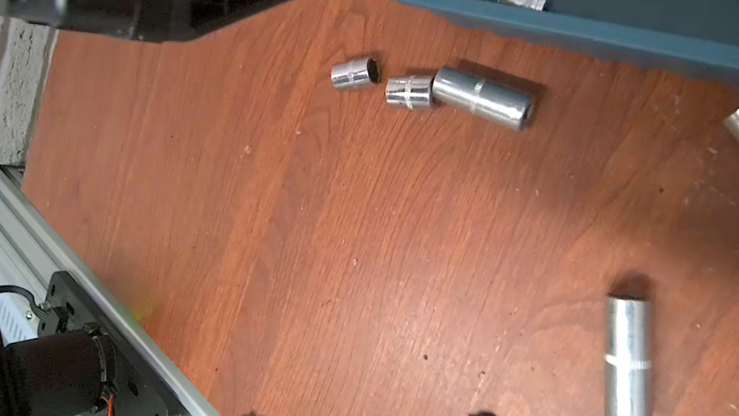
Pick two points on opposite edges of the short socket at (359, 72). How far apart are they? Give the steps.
Real size ≈ 2.8 cm
Endpoints: (331, 78), (378, 69)
Size in pixels = √((378 − 331)² + (78 − 69)²) = 48 px
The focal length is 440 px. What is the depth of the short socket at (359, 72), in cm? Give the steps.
Depth = focal length × real size ÷ size in pixels = 440 × 2.8 ÷ 48 = 25.7 cm
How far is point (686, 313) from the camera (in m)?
0.175
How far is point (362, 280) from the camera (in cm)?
25.3
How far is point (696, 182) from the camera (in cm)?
17.5
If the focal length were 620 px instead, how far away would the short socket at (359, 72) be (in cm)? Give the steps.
Depth = focal length × real size ÷ size in pixels = 620 × 2.8 ÷ 48 = 36.2 cm
